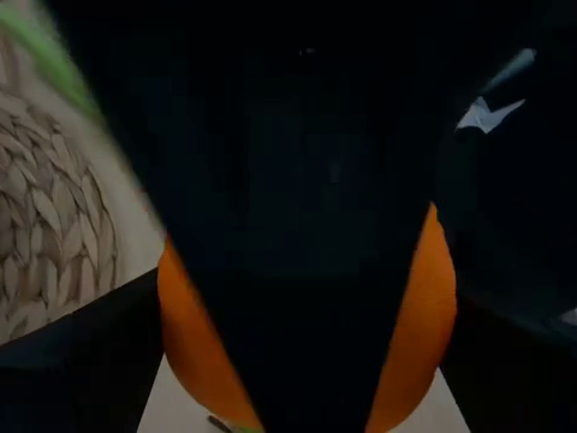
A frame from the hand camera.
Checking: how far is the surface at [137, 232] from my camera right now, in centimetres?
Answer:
32.5 cm
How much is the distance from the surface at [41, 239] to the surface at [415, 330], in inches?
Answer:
11.4 in
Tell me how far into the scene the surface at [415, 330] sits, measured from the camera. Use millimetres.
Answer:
81 mm
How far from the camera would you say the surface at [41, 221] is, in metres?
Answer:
0.285 m
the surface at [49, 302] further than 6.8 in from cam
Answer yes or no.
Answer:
yes
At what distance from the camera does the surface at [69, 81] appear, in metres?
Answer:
0.334 m
